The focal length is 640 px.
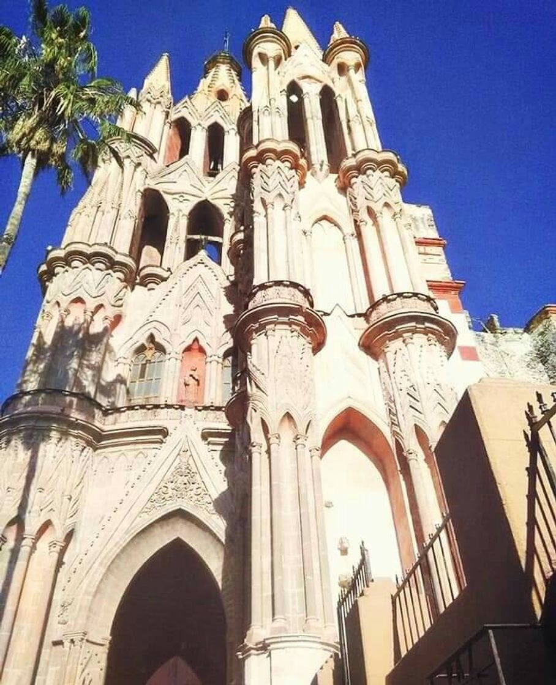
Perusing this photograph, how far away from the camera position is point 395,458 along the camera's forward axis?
1428 cm

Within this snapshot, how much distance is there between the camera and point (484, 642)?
510 cm

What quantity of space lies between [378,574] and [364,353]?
18.2ft

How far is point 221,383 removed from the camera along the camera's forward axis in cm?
1866

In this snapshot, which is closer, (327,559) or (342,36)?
(327,559)

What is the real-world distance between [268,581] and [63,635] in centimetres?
480

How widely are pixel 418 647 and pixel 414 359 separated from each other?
30.0ft

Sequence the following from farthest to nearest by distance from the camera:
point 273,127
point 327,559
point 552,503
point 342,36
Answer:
1. point 342,36
2. point 273,127
3. point 327,559
4. point 552,503

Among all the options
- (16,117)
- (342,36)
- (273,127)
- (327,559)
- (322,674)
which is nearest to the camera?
(322,674)

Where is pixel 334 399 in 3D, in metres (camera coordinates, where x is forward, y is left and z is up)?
(15.41, -1.36, -1.36)

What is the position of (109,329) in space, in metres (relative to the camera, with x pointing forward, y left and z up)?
(18.20, 4.78, 0.37)

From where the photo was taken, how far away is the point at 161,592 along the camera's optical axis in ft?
63.2

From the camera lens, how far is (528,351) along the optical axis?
22703mm

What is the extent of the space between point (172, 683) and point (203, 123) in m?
24.5

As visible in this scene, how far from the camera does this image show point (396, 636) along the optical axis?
309 inches

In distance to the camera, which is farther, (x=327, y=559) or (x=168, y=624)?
(x=168, y=624)

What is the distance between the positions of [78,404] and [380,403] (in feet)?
24.1

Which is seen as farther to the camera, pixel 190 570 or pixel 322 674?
pixel 190 570

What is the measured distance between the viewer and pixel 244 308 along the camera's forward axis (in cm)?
1747

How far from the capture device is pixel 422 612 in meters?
7.20

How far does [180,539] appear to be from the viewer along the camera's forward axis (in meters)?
14.8

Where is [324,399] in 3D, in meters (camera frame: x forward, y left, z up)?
(15.42, -1.12, -1.36)

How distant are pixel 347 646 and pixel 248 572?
4.09 m
